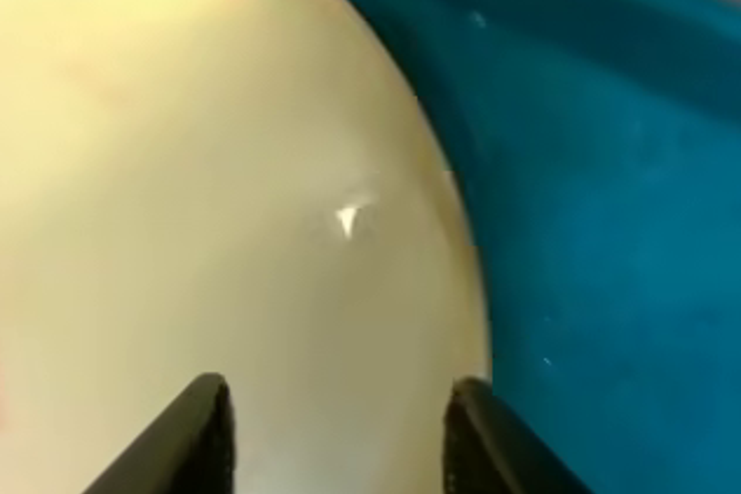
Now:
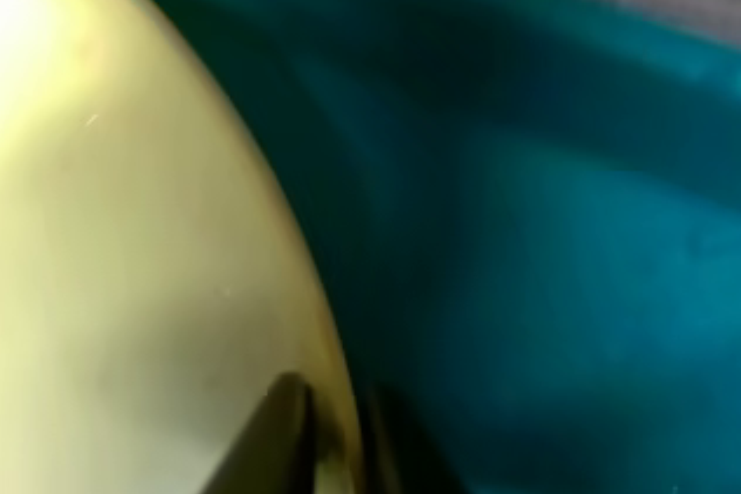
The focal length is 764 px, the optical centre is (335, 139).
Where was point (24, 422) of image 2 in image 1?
[208, 239]
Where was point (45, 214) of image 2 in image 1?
[236, 94]
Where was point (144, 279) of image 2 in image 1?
[302, 142]
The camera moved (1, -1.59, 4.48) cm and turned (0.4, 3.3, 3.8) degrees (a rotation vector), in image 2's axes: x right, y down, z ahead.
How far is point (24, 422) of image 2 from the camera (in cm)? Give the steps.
Match in image 1: (208, 239)
Lens distortion: small
Corrected for the turn = (208, 239) rotated by (-0.4, -3.3, -3.8) degrees = (169, 255)
Parallax in y = 255 - 422 = -167 px
Pixels from centre = 255 - 139 = 116 px
Depth = (focal length × move down - pixels from centre × move ahead) / parallax = (764 × (-1.59) - 116 × 4.48) / (-167) = (-1214.76 - 519.68) / (-167) = -1734.44 / (-167) = 10.4 cm
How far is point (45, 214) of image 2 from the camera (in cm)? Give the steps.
Match in image 1: (236, 94)
Lens distortion: small
Corrected for the turn = (236, 94) rotated by (-0.4, -3.3, -3.8) degrees = (188, 107)
Parallax in x = 188 - 45 = 143 px
Pixels from centre = 188 - 335 = -147 px
Depth = (focal length × move right - pixels from centre × move ahead) / parallax = (764 × 1 - (-147) × 4.48) / 143 = (764 - (-658.56)) / 143 = 1422.56 / 143 = 9.9 cm
